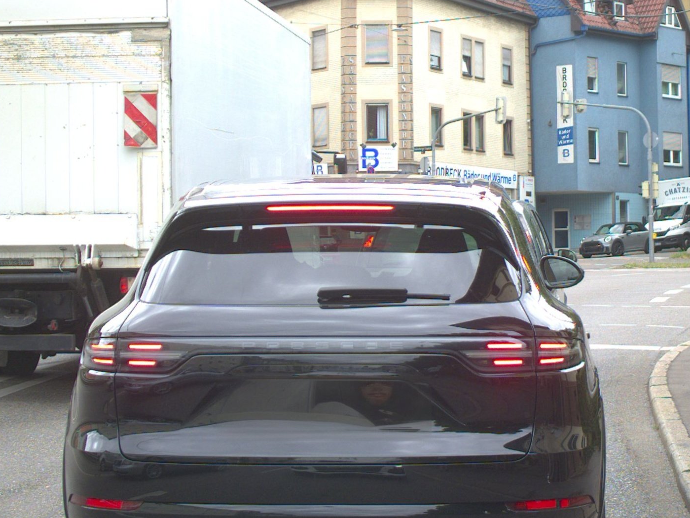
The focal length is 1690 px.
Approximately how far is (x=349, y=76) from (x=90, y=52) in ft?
188

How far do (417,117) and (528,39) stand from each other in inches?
422

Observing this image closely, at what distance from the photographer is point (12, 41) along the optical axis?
12886 millimetres

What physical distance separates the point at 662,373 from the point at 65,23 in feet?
20.6

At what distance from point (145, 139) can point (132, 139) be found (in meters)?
0.31

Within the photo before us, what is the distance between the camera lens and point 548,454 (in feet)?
18.4

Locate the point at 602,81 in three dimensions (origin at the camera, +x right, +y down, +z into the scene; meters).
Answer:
(11.96, -8.15, 78.11)

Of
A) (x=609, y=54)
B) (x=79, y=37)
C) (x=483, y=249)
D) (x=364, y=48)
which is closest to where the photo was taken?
(x=483, y=249)

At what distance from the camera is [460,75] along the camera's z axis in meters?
71.7

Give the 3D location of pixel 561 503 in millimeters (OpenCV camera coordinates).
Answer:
(712, 800, 5556)

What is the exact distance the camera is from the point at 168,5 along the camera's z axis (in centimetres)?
1272

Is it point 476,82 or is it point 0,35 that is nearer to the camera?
point 0,35

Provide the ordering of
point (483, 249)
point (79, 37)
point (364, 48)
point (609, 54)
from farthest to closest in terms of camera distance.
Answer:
point (609, 54)
point (364, 48)
point (79, 37)
point (483, 249)

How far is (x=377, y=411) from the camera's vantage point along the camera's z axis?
5545mm

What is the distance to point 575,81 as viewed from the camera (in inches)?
3066

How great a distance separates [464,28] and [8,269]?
198ft

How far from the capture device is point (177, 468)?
558 centimetres

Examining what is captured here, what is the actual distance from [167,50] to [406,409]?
756 centimetres

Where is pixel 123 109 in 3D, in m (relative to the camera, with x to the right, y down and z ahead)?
(-1.67, -1.12, 12.77)

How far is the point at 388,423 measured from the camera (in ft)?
18.2

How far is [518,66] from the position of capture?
76184mm

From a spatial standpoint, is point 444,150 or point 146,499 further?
point 444,150
